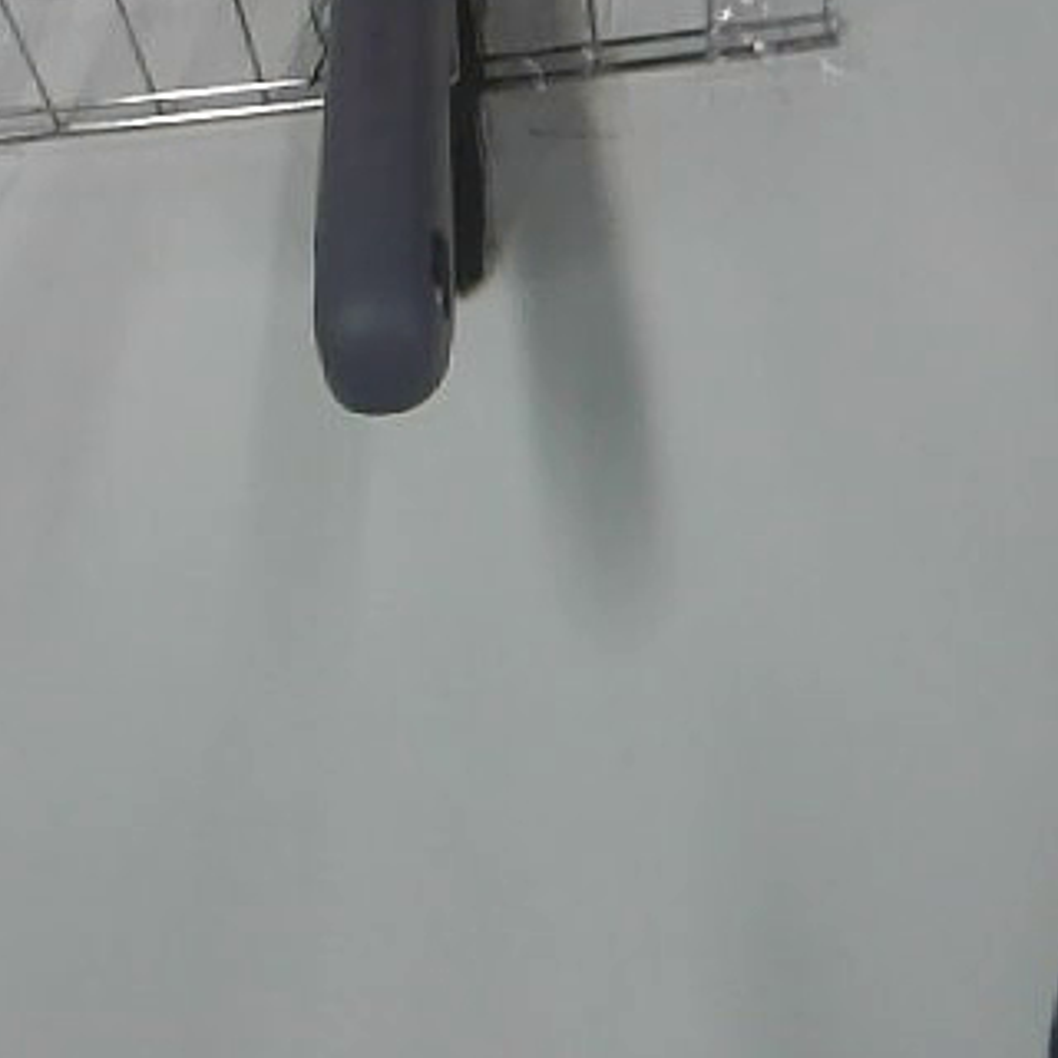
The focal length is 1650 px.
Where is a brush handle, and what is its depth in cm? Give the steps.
Pixel: (385, 206)
Edge pixels: (325, 104), (447, 104)
Span in pixels = 447 - 325 = 122 px
Real span: about 2.7 cm
Distance = focal length * real span / span in pixels = 1650 * 2.7 / 122 = 36.5 cm
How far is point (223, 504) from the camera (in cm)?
47.4
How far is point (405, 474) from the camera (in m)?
0.47
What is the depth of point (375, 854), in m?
0.41
